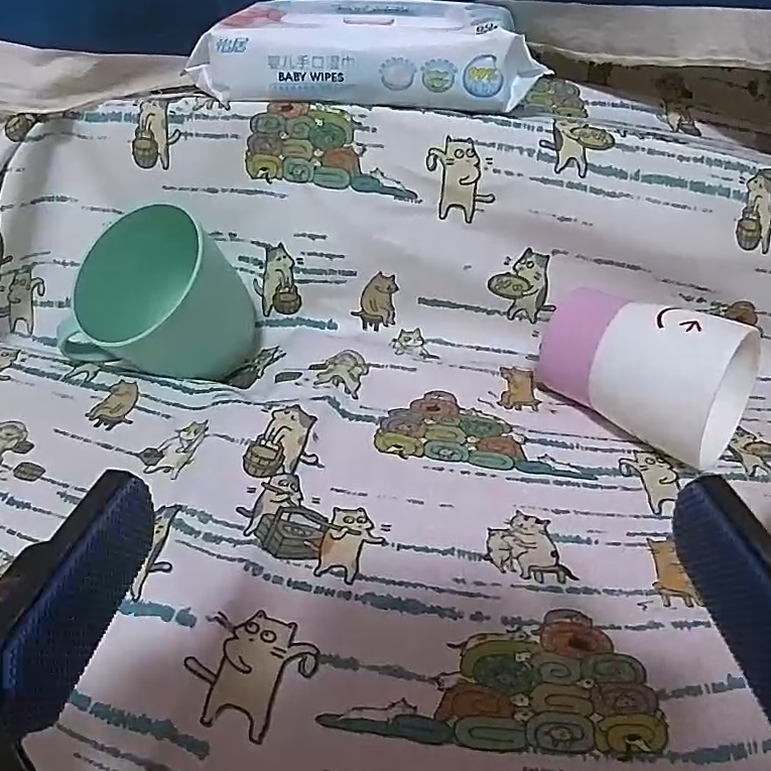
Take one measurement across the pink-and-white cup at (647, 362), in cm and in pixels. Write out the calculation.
True size ≈ 6.6 cm
Edge pixels: (625, 430), (666, 306)
Size in pixels = √((666 − 625)² + (430 − 306)²) = 131 px
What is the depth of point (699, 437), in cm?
26.5
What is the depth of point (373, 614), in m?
0.200
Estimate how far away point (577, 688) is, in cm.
17.1
